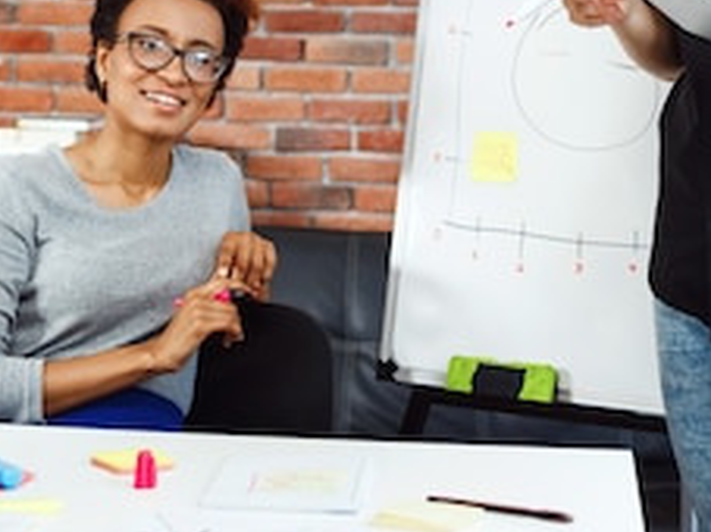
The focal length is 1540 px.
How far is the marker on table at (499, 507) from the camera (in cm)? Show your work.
Endpoints: (425, 499), (573, 518)
Real size ≈ 13.6 cm
Size in the image = √((573 − 425)² + (518 − 499)²) = 149 px
Distance = focal length × real size ÷ size in the image = 1540 × 13.6 ÷ 149 = 140.6 cm
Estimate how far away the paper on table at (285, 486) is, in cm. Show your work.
Endpoints: (208, 482), (368, 485)
Real size ≈ 14.9 cm
Size in the image = √((368 − 208)² + (485 − 482)²) = 160 px
Distance = focal length × real size ÷ size in the image = 1540 × 14.9 ÷ 160 = 143.4 cm
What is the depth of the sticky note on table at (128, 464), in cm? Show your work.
Endpoints: (90, 464), (173, 459)
Real size ≈ 8.2 cm
Size in the image = √((173 − 90)² + (464 − 459)²) = 83 px
Distance = focal length × real size ÷ size in the image = 1540 × 8.2 ÷ 83 = 152.1 cm
